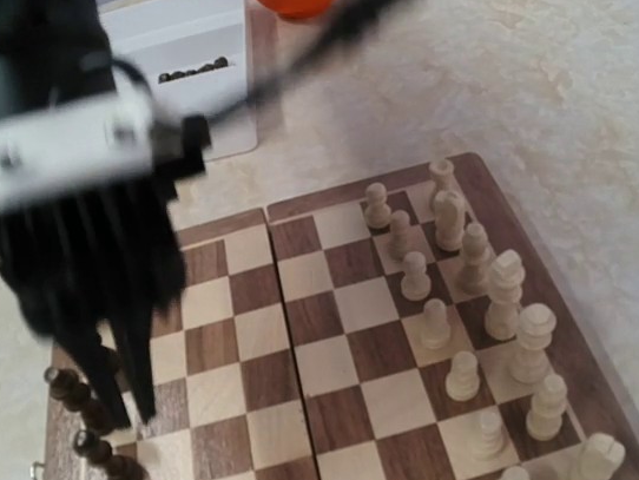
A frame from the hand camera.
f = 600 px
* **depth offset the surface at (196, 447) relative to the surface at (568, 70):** -18.9 centimeters.
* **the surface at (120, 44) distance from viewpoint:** 62.9 centimeters.
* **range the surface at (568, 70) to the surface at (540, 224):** 18.1 centimeters.
